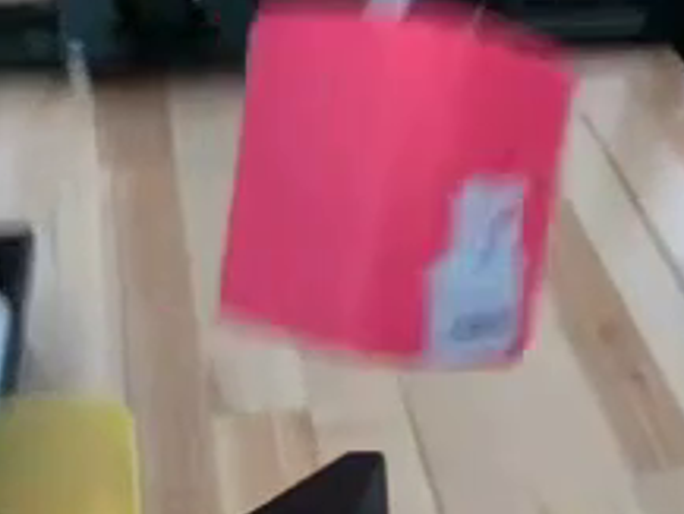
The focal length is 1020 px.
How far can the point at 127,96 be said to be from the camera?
69.6cm

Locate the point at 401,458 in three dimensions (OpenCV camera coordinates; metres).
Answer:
(0.028, 0.092, 0.466)

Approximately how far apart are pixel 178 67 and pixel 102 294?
22.5cm

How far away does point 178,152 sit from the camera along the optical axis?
0.65 m

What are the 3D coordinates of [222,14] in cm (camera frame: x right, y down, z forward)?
(-7.5, -16.0, 71.7)

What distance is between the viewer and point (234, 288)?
13.0cm

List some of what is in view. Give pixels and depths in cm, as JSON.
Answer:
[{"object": "box", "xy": [392, 187], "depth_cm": 11.5}]

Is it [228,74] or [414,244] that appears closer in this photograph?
[414,244]

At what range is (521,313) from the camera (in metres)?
0.13

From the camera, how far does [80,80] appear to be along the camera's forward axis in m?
0.71

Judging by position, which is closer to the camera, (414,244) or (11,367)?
(414,244)

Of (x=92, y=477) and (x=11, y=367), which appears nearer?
(x=92, y=477)

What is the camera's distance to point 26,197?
2.004 ft

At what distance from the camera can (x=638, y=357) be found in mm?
518

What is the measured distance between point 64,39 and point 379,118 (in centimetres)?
62.8

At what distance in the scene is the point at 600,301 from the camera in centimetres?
55.4

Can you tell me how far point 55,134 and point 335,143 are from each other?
570 mm
